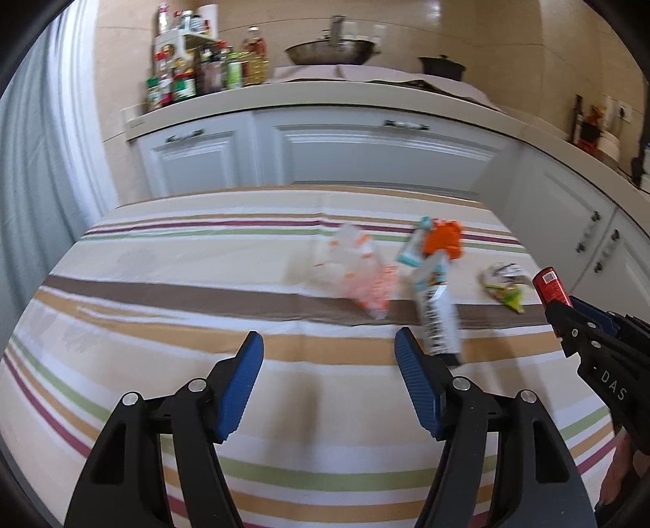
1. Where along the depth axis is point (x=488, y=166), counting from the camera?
0.60 metres.
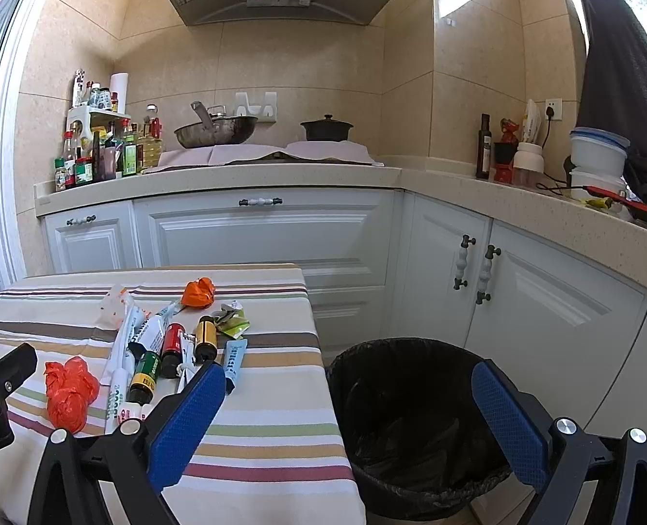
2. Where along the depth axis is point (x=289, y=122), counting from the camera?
1.25 metres.
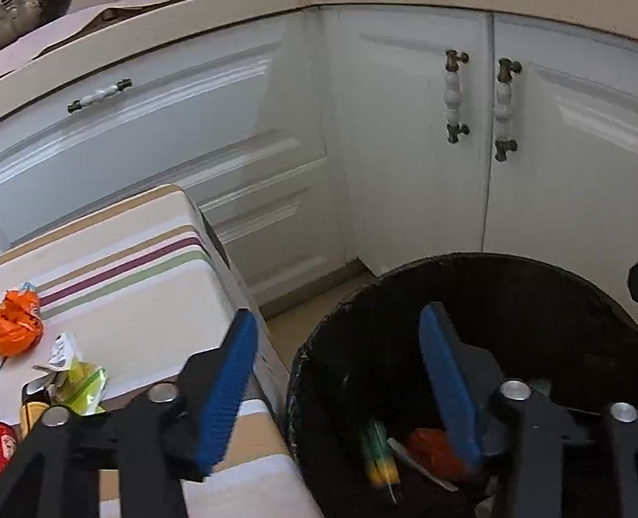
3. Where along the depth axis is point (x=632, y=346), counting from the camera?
0.22 metres.
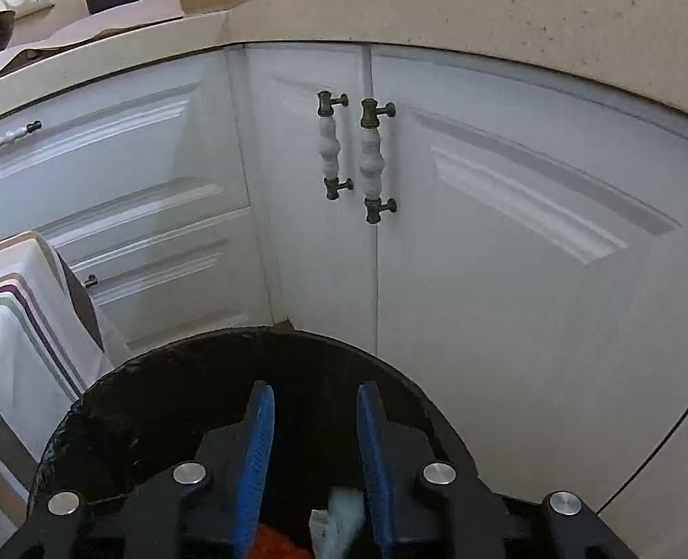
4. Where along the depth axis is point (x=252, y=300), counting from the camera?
0.91 metres.
